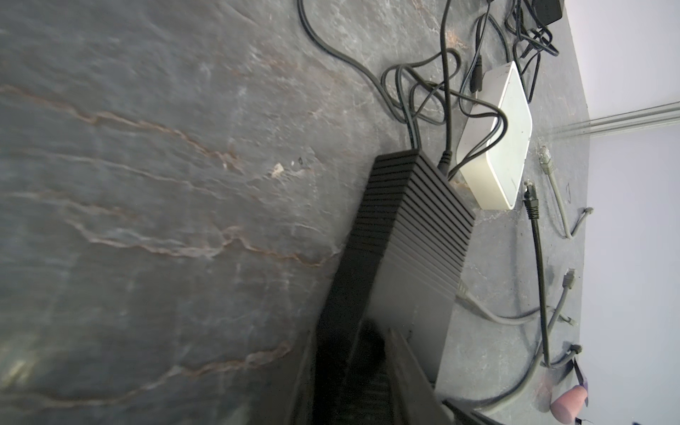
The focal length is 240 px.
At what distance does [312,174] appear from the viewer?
0.106 meters

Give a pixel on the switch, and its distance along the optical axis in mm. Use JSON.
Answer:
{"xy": [415, 227], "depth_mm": 113}

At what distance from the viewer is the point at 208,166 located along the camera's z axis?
3.20 inches

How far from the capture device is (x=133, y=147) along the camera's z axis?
6.9 cm

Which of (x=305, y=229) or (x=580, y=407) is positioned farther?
(x=580, y=407)

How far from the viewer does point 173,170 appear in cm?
7.5

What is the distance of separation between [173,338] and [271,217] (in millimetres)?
47

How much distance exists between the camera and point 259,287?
9.2 centimetres

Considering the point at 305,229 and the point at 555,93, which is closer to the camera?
the point at 305,229

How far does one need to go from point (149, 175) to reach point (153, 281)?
1.18 inches

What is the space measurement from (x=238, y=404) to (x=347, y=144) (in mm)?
109

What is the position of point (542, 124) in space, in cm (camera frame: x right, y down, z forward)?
(28.3, -11.2, 34.1)

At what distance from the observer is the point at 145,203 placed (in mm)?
71

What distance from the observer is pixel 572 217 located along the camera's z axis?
48.7 cm

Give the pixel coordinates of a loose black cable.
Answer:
[530,198]

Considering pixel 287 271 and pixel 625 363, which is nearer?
pixel 287 271

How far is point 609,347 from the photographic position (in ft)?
1.780

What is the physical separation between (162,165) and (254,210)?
0.031 m

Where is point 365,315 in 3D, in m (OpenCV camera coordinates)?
(0.008, 0.039, 0.094)
